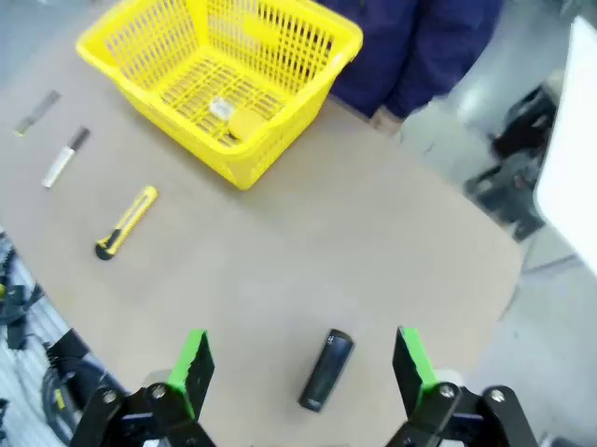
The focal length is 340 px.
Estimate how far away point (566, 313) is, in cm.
146.3
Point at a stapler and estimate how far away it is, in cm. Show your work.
Pixel: (326, 370)
Edges: (314, 365), (339, 377)
Size in the image = √((339 - 314)² + (377 - 365)²) = 28 px
Real size ≈ 3.6 cm
Distance = focal length × real size / size in the image = 340 × 3.6 / 28 = 43.7 cm
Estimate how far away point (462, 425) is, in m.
0.087
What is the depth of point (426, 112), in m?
1.722
